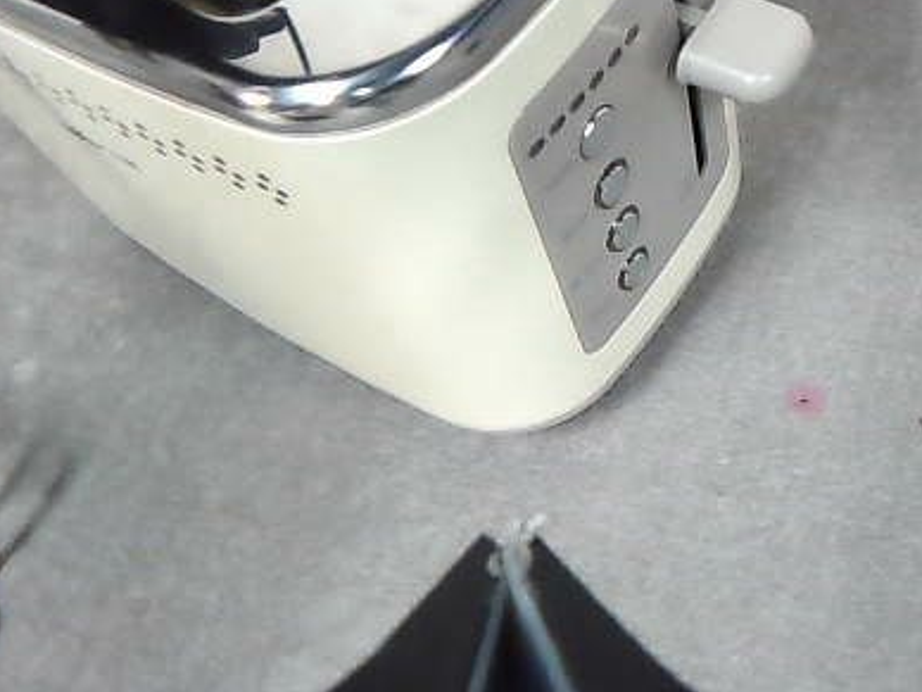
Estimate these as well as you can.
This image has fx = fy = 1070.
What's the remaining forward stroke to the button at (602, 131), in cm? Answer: 15.2
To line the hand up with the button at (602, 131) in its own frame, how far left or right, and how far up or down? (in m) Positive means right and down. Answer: [0.019, -0.026]
